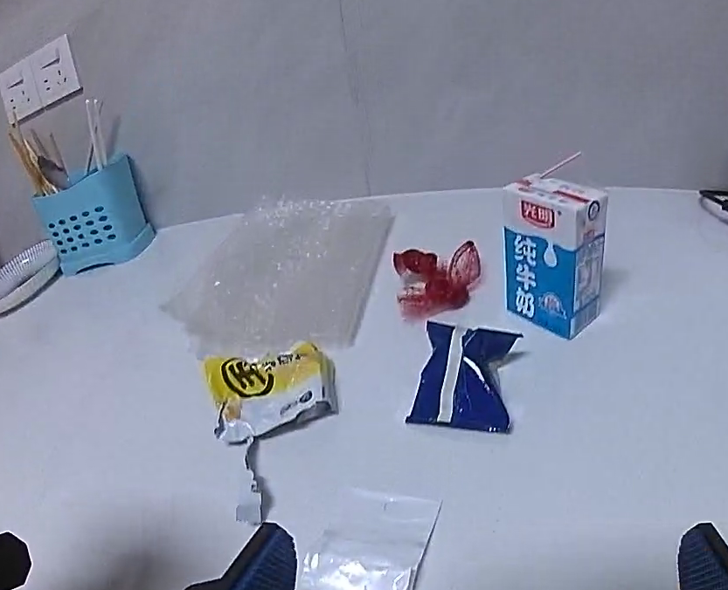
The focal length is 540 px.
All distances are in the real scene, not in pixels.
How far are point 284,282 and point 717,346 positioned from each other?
396mm

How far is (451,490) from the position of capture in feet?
0.96

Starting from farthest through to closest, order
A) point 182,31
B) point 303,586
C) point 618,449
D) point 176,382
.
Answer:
point 182,31 > point 176,382 > point 618,449 > point 303,586

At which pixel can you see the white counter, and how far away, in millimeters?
(698, 485), 251 millimeters

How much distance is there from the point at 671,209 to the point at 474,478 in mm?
413

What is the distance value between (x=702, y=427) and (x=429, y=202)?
410mm

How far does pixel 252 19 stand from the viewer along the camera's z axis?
566 mm

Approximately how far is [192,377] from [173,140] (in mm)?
376

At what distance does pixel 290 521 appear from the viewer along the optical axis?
0.30m

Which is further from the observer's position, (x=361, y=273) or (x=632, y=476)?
(x=361, y=273)

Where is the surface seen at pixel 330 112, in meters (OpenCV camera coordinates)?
(-0.047, -0.217, 0.615)

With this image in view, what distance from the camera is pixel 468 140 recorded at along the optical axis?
1.965ft

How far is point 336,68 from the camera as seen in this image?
0.58m

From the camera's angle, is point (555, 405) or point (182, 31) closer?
point (555, 405)

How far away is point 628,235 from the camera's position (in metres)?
0.49

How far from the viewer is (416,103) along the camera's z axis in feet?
1.93

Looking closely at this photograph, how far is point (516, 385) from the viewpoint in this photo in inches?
13.85

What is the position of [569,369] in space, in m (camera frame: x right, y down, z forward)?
(0.142, 0.051, 0.353)
